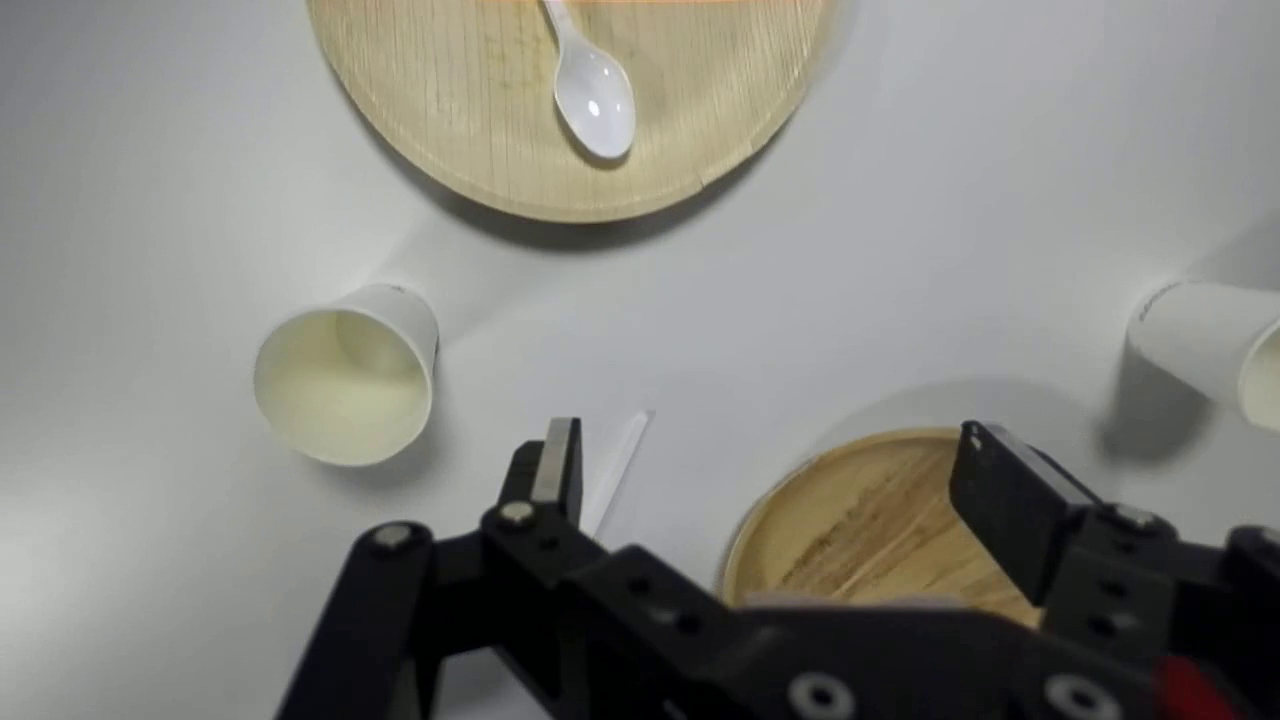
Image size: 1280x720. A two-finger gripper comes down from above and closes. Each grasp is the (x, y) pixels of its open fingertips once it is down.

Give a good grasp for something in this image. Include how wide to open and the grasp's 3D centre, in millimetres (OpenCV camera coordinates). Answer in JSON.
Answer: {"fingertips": [[274, 311], [439, 418]], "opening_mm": 90, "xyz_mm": [-129, 4, 328]}

